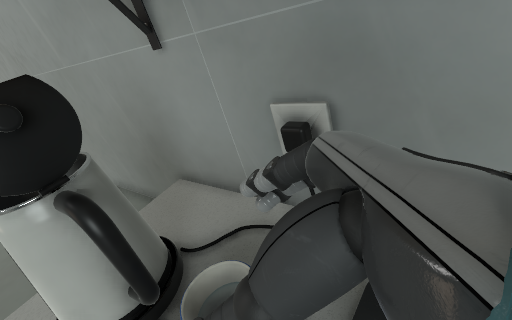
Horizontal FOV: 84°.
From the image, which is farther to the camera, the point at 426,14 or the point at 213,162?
the point at 213,162

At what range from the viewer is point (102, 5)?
49.3 cm

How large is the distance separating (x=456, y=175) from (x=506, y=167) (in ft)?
0.931

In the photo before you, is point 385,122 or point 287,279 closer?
point 287,279

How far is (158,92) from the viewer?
54.2 centimetres

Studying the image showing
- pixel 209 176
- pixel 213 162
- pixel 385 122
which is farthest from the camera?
pixel 209 176

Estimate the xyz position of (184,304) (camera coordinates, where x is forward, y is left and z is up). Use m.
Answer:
(0.273, 0.068, -0.138)

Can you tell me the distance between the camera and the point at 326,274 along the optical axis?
3.19 inches

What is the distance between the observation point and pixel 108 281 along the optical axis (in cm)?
33.9

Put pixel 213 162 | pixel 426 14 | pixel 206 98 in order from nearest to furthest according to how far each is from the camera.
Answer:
1. pixel 426 14
2. pixel 206 98
3. pixel 213 162

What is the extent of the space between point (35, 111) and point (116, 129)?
50.0cm

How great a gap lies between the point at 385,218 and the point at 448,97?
0.855ft

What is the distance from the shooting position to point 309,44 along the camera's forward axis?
0.318m

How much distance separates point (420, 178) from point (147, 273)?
1.008 ft

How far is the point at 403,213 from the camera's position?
0.213 ft

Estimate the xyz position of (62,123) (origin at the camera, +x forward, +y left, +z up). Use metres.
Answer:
(0.294, 0.199, 0.037)

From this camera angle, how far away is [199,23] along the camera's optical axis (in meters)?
0.392

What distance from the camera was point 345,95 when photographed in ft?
1.072

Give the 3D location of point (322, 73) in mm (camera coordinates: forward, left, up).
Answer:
(328, -76, 99)

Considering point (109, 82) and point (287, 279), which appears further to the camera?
point (109, 82)

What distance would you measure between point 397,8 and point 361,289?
29.7 cm

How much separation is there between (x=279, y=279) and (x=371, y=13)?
0.881 feet

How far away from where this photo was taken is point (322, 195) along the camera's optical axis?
0.293 ft
